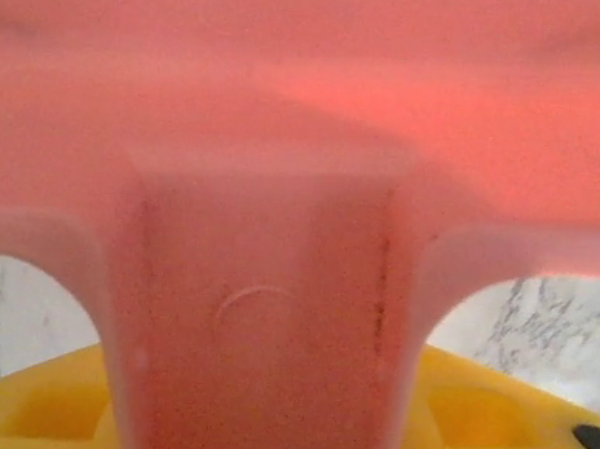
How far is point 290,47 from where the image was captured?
91 mm

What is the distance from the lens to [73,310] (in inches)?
6.27

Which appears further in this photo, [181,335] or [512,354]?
[512,354]

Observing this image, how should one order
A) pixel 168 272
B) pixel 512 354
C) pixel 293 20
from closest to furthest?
1. pixel 168 272
2. pixel 293 20
3. pixel 512 354

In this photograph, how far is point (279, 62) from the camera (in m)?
0.091

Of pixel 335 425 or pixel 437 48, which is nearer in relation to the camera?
pixel 335 425

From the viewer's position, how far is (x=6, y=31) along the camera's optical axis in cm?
8.5

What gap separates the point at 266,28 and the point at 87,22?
2.7 cm

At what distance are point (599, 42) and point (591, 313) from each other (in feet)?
0.264

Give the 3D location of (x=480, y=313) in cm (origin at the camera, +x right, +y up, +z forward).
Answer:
(4.3, -2.1, 14.9)

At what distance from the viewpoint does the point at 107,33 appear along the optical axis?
0.087 m

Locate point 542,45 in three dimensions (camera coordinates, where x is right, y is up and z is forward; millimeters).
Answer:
(36, 26, 89)

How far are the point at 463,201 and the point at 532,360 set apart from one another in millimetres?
119

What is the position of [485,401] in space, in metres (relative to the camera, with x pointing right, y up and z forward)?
(0.021, -0.020, 0.072)

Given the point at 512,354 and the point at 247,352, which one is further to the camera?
the point at 512,354

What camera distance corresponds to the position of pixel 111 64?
0.286 ft

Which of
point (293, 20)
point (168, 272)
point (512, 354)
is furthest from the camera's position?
point (512, 354)

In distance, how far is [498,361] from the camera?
15.5 cm

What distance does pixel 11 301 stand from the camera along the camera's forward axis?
0.160 metres

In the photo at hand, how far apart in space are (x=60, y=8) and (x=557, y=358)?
0.445 feet

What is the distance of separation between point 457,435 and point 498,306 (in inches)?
3.13

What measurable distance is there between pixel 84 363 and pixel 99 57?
44 millimetres

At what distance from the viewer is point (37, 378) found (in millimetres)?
70
